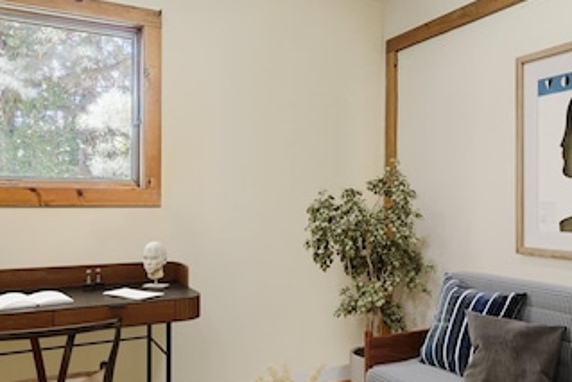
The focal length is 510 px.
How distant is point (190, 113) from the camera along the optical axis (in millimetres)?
3384

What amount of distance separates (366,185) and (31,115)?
2.32 metres

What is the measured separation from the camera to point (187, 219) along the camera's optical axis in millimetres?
3356

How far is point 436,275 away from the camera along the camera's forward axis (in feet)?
11.7

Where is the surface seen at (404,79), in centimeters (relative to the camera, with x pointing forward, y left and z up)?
(394, -90, 85)

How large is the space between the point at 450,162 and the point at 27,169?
2673 mm

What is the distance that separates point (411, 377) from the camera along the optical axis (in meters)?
2.69

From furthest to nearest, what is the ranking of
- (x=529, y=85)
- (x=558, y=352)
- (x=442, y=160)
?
(x=442, y=160)
(x=529, y=85)
(x=558, y=352)

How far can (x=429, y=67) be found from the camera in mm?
3697

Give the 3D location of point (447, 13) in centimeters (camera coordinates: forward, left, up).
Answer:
(352, -110, 121)

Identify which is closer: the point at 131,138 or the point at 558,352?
the point at 558,352

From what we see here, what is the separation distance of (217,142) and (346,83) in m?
1.18

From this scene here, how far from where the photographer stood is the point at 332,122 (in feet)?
12.9

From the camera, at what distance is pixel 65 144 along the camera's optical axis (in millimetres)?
3099

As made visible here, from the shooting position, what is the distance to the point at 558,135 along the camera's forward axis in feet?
9.16

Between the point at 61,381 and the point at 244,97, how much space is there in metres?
2.14

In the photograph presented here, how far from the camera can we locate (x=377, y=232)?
3402 mm

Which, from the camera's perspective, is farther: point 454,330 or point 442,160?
point 442,160

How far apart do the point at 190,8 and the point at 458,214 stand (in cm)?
223

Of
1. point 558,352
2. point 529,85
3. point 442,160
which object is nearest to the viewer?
point 558,352

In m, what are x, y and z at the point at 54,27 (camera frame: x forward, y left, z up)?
(3.09, 1.38, 0.97)

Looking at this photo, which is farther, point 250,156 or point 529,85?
point 250,156

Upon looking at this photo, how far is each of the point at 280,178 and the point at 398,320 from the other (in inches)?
51.8
